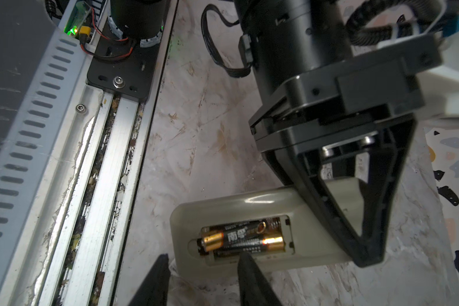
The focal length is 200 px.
If the photo were cut along a vertical line running between the remote control at 232,205 and the aluminium rail at 98,166, which piece would hold the aluminium rail at 98,166, the right or left one?
left
Along the image's horizontal, which way should someone push the aluminium rail at 98,166 to move it toward the remote control at 232,205, left or right?
right
